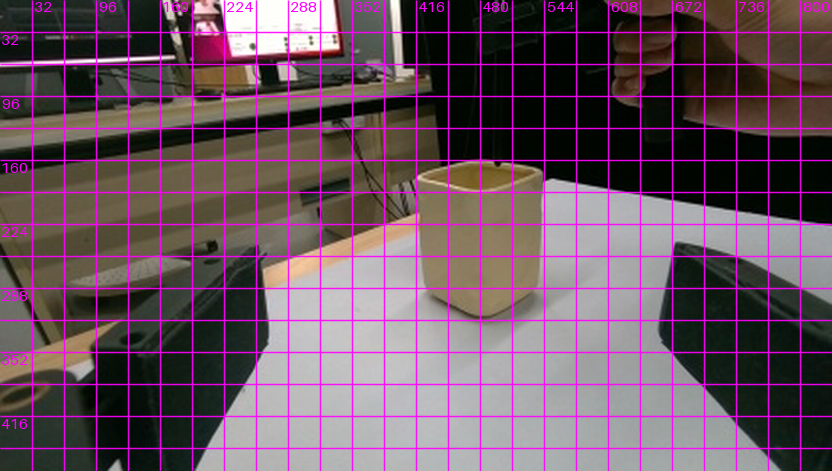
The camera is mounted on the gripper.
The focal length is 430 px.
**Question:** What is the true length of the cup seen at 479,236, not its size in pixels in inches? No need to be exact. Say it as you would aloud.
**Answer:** five inches

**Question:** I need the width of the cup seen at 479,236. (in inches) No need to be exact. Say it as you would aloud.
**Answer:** four inches

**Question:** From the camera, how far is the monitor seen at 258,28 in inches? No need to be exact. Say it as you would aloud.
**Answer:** sixty-two inches

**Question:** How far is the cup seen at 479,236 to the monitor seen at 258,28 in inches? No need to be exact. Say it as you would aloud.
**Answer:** sixty-four inches

